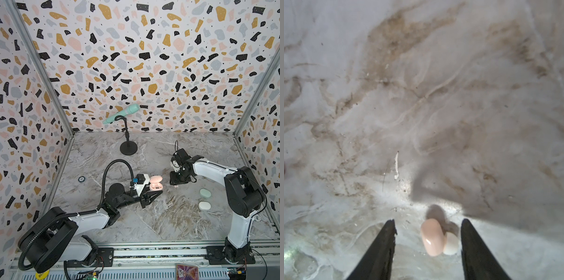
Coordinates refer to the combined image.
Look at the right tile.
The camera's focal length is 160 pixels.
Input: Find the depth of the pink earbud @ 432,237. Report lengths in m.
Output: The camera is 0.106 m from the pink earbud @ 432,237.
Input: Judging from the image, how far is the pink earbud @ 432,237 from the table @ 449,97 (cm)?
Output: Roughly 8.6 cm.
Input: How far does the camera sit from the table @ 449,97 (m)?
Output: 0.089 m from the camera.
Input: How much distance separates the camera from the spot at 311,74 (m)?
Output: Approximately 0.110 m.
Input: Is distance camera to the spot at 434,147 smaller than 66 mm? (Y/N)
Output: N
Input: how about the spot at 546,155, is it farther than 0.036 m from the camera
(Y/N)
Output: Y
